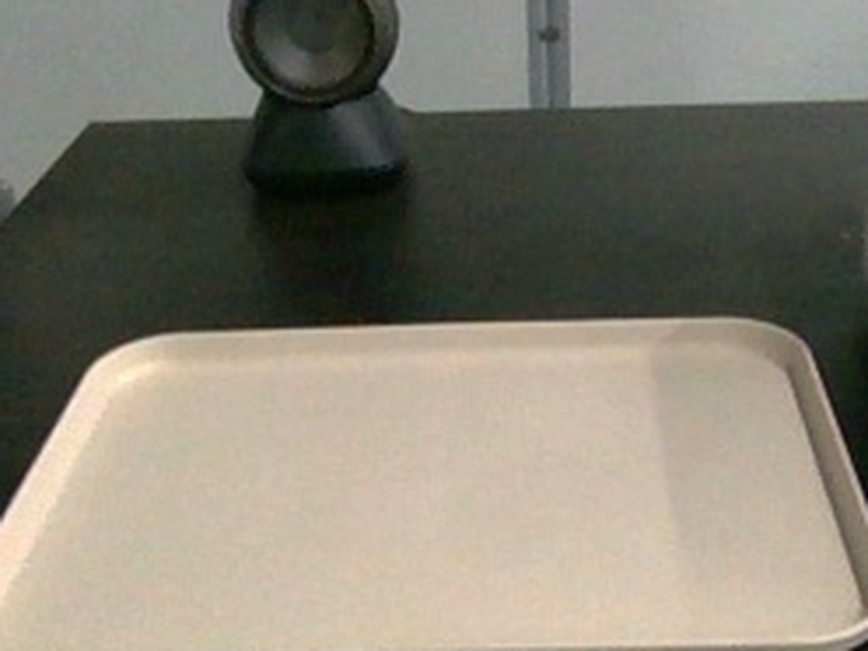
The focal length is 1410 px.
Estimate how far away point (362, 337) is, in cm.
61.7
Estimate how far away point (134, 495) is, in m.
0.528
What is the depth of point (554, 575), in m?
0.474
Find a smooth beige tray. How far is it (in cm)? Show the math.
Location: (547, 491)
Edges: (9, 508), (856, 487)
Span in pixels = sqrt((856 - 9)^2 + (508 - 487)^2) = 847 px
True span ≈ 30.3 cm
Depth = focal length * true span / span in pixels = 1410 * 30.3 / 847 = 50.4 cm
